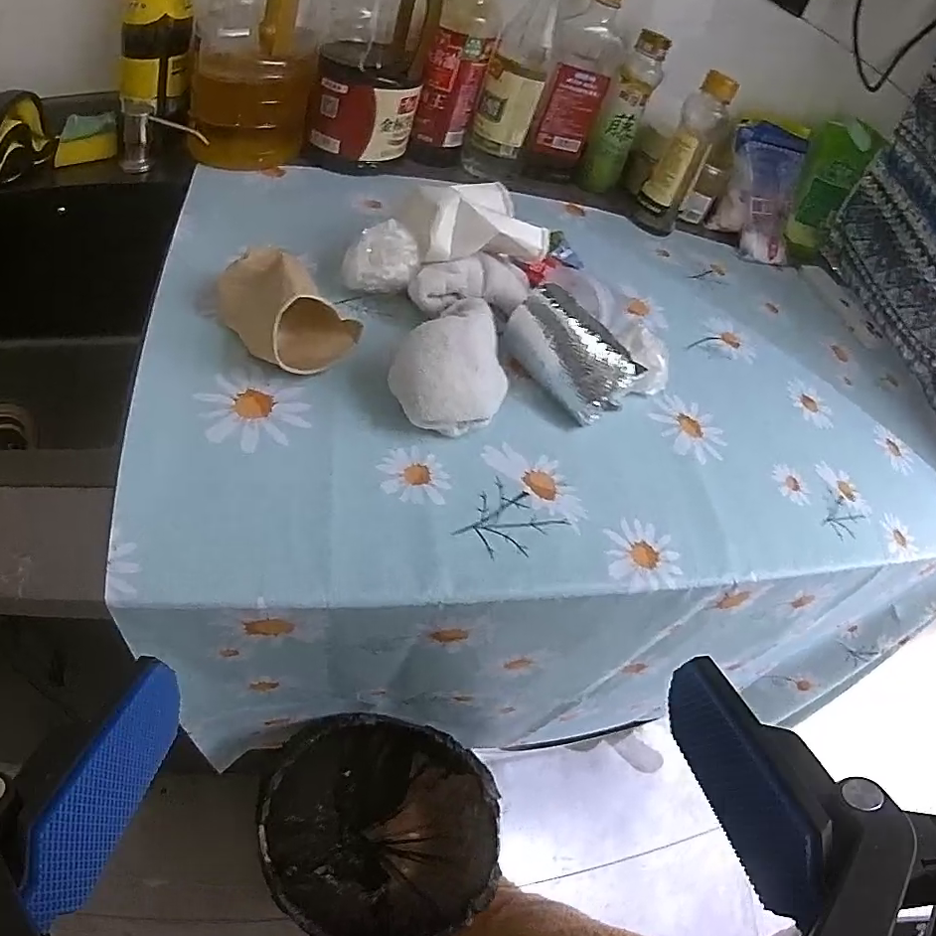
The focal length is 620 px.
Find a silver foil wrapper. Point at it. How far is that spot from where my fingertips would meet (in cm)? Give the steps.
Where the fingertips would meet: at (427, 655), depth ≈ 13.1 cm
Silver foil wrapper: at (554, 339), depth ≈ 37.0 cm
Forward = object depth − fingertip depth = 37.0 − 13.1 = 23.9 cm
Right of the fingertips ≈ 7.9 cm
Down from the fingertips ≈ -13.2 cm
Total distance = √(forward² + right² + down²) = √(23.9² + 7.9² + (-13.2)²) = 28.4 cm
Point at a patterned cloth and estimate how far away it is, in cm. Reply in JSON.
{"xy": [516, 581], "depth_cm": 32.3}
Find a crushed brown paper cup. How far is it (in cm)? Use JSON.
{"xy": [267, 298], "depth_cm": 33.0}
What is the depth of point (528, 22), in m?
0.436
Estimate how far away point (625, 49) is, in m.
0.490
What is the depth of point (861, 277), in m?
0.693
